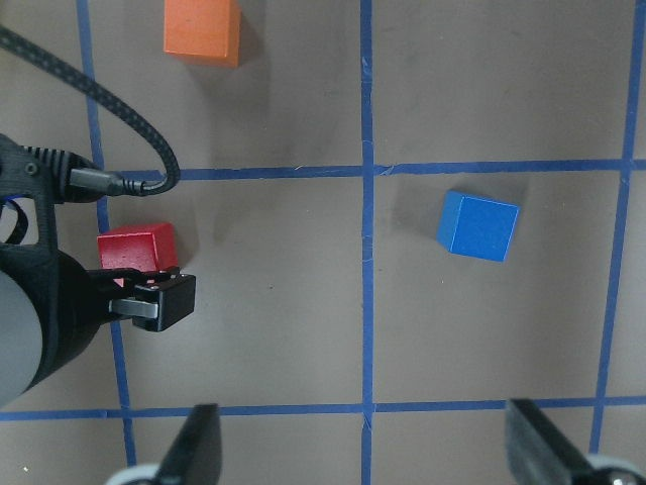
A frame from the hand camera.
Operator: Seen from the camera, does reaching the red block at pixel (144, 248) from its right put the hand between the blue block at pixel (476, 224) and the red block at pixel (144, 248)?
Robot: yes
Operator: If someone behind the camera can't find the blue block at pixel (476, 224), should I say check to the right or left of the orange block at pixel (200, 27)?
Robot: right
